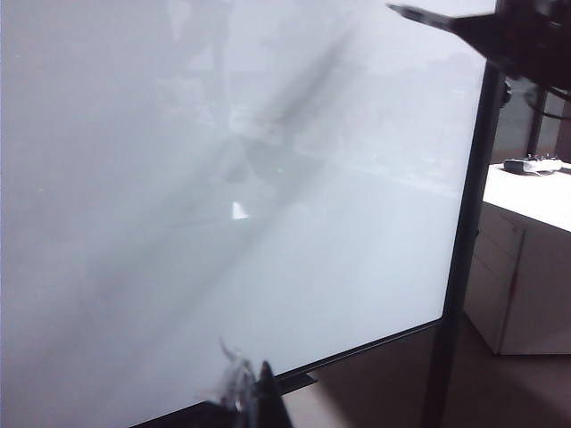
Prompt: Tell me: the surface at 268,230 or the surface at 446,312, which is nearer the camera? Answer in a sentence.
Response: Depth-wise, of the surface at 268,230 and the surface at 446,312, the nearer is the surface at 268,230.

Prompt: Estimate the true distance between the surface at 505,125 and the surface at 446,312. (in m) No need to be exact. Answer in a sentence.
Response: The surface at 505,125 and the surface at 446,312 sit about 1.30 m from each other.

Prompt: Does the surface at 505,125 appear closer to the camera than the surface at 464,44 in this picture? Yes or no?
Response: no

Prompt: From the camera, how far is the surface at 162,326, in m? No need to be exact. Answer in a sentence.
Response: The picture puts the surface at 162,326 at a depth of 0.52 m.

Prompt: Please report the distance between the lens and the surface at 172,223. (in m) No need to be exact. Answer in a sentence.
Response: The distance from the camera to the surface at 172,223 is 0.48 m.

Prompt: What's the as-the-crow-flies distance from the surface at 172,223 to the surface at 162,326, in m? No need to be exact. Answer in a sentence.
Response: In the real scene, the surface at 172,223 and the surface at 162,326 are separated by 0.14 m, point to point.

